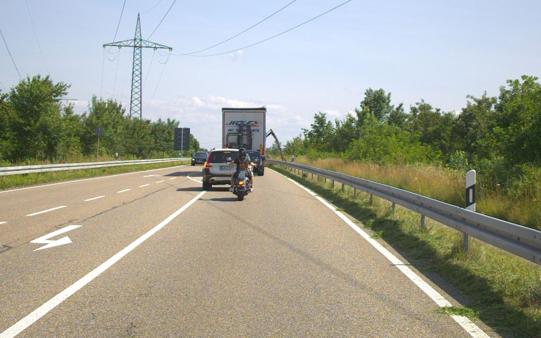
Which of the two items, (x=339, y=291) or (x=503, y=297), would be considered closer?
(x=503, y=297)

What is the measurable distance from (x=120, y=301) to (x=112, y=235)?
24.5 feet

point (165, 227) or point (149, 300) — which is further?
point (165, 227)

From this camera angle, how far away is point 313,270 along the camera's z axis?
12.8m

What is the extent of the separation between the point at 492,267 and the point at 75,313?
5.73 metres

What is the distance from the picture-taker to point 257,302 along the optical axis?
33.2 ft

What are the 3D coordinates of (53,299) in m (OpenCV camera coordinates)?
(-2.17, 1.30, 10.17)

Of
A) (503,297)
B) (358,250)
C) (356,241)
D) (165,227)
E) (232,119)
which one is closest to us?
(503,297)

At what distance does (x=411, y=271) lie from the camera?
500 inches

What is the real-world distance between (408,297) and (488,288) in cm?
83

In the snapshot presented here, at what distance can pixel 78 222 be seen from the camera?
2040 cm

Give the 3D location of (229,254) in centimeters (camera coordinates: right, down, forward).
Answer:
(-59, 122, 1466)

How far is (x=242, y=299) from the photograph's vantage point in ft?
33.7

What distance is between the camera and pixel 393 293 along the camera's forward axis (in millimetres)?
10855

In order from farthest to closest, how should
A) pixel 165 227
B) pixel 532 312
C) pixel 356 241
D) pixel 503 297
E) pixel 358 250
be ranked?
pixel 165 227 → pixel 356 241 → pixel 358 250 → pixel 503 297 → pixel 532 312

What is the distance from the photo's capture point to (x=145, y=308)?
9.71 meters

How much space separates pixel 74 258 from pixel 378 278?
4.38m

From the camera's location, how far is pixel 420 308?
32.1 feet

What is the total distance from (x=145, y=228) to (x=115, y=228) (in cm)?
55

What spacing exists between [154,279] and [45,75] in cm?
5488

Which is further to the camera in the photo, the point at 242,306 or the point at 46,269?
the point at 46,269

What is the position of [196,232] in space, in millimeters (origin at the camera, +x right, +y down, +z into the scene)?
(-1354, 1151, 18557)

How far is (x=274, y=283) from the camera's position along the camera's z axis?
11.6 m
